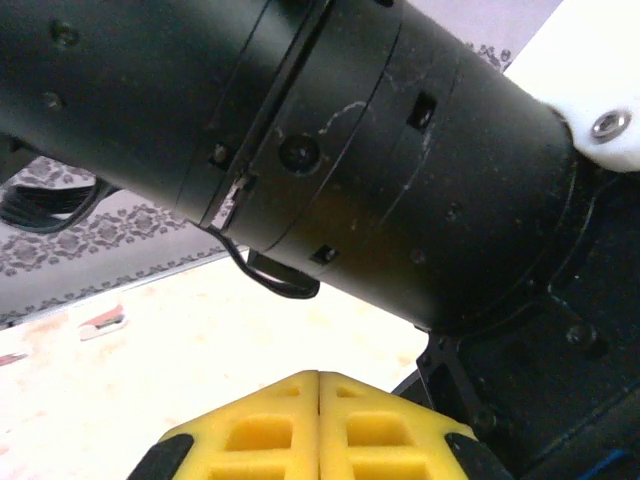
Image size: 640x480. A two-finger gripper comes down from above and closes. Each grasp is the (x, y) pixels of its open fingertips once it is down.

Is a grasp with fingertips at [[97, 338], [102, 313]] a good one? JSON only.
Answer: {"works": true}

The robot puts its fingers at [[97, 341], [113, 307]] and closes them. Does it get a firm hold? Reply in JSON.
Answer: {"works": true}

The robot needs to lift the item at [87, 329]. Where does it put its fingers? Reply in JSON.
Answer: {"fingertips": [[71, 329], [130, 318]]}

